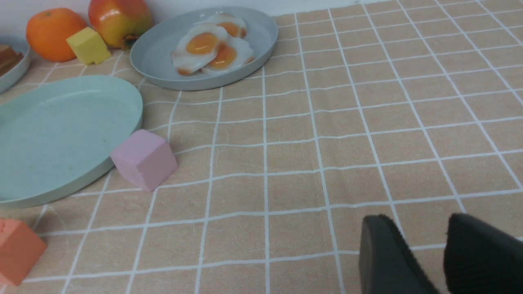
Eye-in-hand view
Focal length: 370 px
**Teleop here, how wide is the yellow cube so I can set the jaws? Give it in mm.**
40mm

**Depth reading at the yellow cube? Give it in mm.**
474mm

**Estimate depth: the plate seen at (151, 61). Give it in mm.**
471mm

